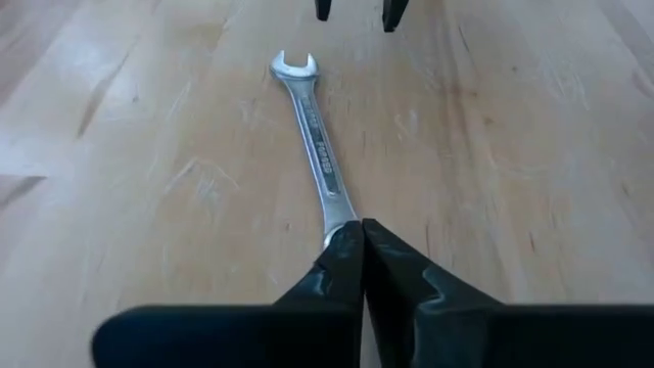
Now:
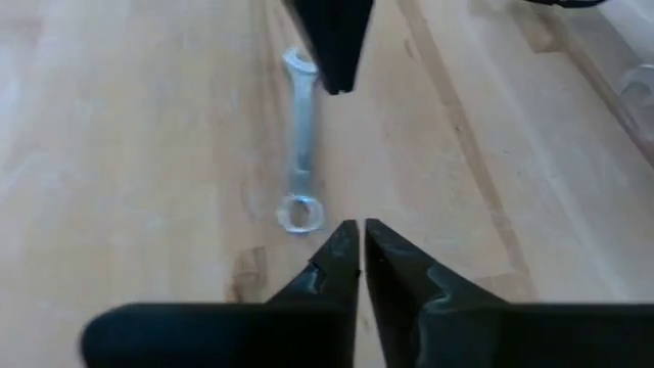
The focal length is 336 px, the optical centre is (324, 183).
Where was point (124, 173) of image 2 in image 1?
[286, 191]
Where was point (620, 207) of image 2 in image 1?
out of view
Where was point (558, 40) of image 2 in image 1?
out of view
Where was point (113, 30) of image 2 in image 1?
[287, 39]
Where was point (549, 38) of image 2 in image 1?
out of view
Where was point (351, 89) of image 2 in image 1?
moved
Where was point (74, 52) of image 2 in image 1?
[247, 58]
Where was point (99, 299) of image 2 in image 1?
hidden
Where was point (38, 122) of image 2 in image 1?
[206, 123]
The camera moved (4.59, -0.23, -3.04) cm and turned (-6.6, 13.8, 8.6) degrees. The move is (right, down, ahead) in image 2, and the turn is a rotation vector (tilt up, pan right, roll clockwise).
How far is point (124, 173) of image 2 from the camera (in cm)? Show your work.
Match in image 1: (286, 191)
Lens distortion: small
With the camera's turn undone = (286, 191) rotated by (6.6, -13.8, -8.6) degrees = (199, 164)
Shift in x = 199 - 124 = 75 px
Pixels from centre = 199 - 324 = -125 px
Depth = (focal length · move right - pixels from centre · move ahead) / shift = (336 · 4.59 - (-125) · (-3.04)) / 75 = (1542.24 - 380) / 75 = 1162.24 / 75 = 15.5 cm
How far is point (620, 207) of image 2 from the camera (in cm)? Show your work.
Match in image 1: out of view, so can't triangulate
Estimated depth ≈ 18.3 cm
